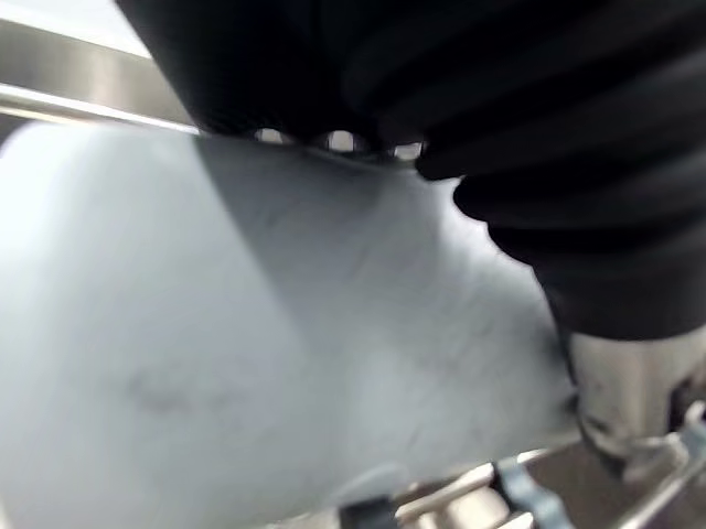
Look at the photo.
Question: Please tell me the depth of point (182, 384) as seen from the camera. I need it in cm. Number only.
Answer: 7.4

Question: Now find how far point (182, 384) is from point (344, 337). I need it in cm. Number only.
Answer: 3.7

Question: Guess how far point (234, 166) is from the lens. I need it in cm. Number only.
Answer: 8.8

Question: How far away does point (344, 337) sit from the point where this was shot? I need it in cm. Number only.
Answer: 8.4

